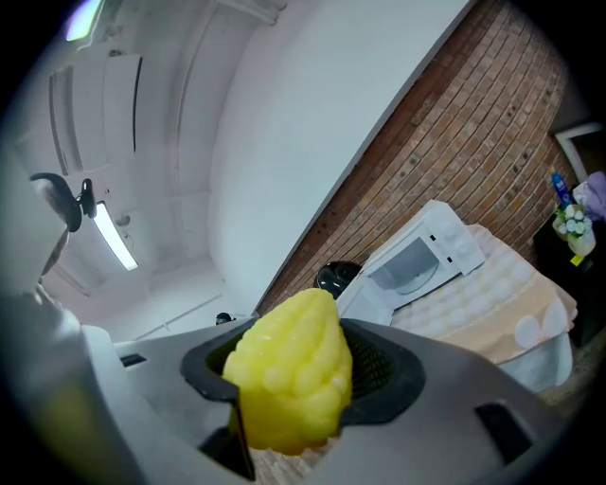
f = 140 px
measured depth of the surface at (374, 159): 0.67 meters
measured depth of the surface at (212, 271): 2.83 meters
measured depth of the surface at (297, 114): 0.70 meters
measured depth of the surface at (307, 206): 0.89 meters
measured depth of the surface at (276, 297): 1.89 meters
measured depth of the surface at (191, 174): 1.49 meters
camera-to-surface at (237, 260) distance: 1.97 meters
